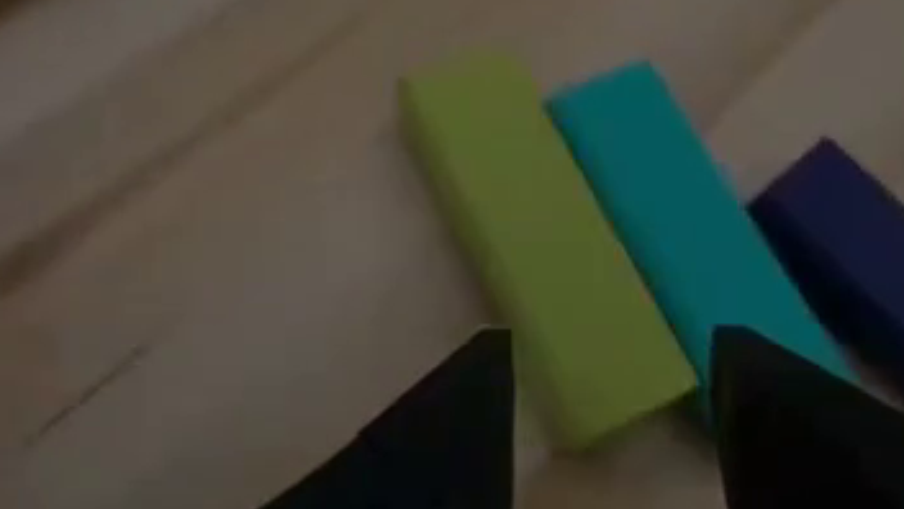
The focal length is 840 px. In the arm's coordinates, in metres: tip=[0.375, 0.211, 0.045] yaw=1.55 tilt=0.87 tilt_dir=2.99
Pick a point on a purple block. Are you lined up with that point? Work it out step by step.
Purple block: pixel (900, 296)
Where the gripper would land if lowered straight down: (573, 425)
Error right in the image ≈ 0.061 m
Error up in the image ≈ 0.024 m
Image right, in the arm's axes = (cos(yaw), sin(yaw)) = (cos(1.55), sin(1.55)) = (0.021, 1.000)
Image up, in the arm's axes = (-sin(yaw), cos(yaw)) = (-1.000, 0.021)
Move = error right × image right + error up × image up = 0.061 × (0.021, 1.000) + 0.024 × (-1.000, 0.021) = (-0.023, 0.062) m
New position = tip + move = (0.375, 0.211) + (-0.023, 0.062) = (0.352, 0.273) m
Distance to move = √((-0.023)² + 0.062²) = 0.066 m
Lined up (within 0.02 m)? 0.066 ≥ 0.02, so no
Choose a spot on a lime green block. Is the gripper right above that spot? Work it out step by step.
Lime green block: pixel (602, 366)
Where the gripper would land if lowered straight down: (573, 425)
Error right in the image ≈ 0.005 m
Error up in the image ≈ 0.009 m
Image right, in the arm's axes = (cos(yaw), sin(yaw)) = (cos(1.55), sin(1.55)) = (0.021, 1.000)
Image up, in the arm's axes = (-sin(yaw), cos(yaw)) = (-1.000, 0.021)
Move = error right × image right + error up × image up = 0.005 × (0.021, 1.000) + 0.009 × (-1.000, 0.021) = (-0.009, 0.005) m
New position = tip + move = (0.375, 0.211) + (-0.009, 0.005) = (0.366, 0.216) m
Distance to move = √((-0.009)² + 0.005²) = 0.010 m
Lined up (within 0.02 m)? 0.010 < 0.02, so yes
